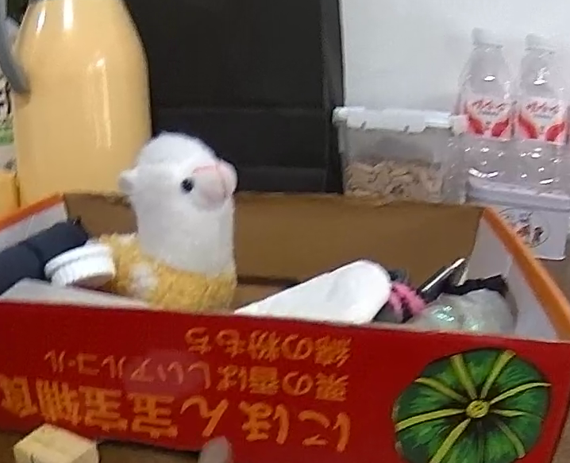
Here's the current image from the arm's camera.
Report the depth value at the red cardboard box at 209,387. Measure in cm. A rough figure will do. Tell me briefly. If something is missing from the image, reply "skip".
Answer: 21 cm, roughly.
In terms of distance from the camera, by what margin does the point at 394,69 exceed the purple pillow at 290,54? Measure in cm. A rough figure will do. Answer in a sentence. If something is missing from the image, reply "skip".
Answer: skip
